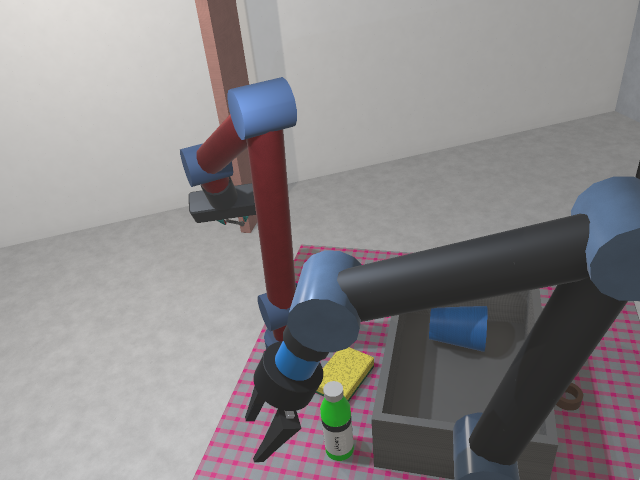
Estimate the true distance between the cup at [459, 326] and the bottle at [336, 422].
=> Approx. 0.320 meters
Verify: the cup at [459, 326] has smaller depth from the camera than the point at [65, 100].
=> Yes
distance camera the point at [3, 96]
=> Approx. 2.569 meters
